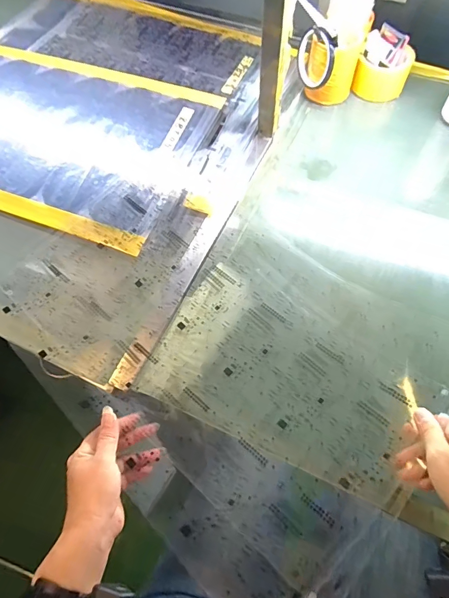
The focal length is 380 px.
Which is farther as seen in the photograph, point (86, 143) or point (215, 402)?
point (86, 143)

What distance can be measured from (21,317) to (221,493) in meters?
0.34

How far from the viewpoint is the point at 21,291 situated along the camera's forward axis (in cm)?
53.3

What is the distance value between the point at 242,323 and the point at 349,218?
250 mm

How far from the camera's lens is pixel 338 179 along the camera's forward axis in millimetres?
630

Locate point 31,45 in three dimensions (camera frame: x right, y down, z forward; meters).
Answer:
(-0.403, -0.531, 0.798)

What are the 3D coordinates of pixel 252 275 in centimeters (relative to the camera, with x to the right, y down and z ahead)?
(4.0, -3.3, 54.8)

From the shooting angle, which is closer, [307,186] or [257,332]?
[257,332]

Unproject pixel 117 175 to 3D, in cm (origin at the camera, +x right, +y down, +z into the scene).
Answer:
(-17.5, -20.2, 62.3)

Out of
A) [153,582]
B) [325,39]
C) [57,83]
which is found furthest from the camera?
[57,83]

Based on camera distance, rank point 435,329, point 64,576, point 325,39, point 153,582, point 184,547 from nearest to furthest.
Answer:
1. point 64,576
2. point 184,547
3. point 435,329
4. point 153,582
5. point 325,39

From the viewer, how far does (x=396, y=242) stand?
0.57m

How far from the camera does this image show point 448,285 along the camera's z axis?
53.4cm

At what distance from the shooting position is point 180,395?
479 millimetres

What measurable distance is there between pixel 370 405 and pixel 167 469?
0.25 m

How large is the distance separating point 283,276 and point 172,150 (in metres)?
0.29

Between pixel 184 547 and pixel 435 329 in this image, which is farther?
pixel 435 329

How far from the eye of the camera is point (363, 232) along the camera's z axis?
590 millimetres

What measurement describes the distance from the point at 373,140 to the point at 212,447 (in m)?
0.58

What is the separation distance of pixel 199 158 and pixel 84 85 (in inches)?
11.72

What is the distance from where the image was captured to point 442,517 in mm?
412

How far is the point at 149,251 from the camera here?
0.57m

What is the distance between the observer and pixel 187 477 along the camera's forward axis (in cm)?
43.2
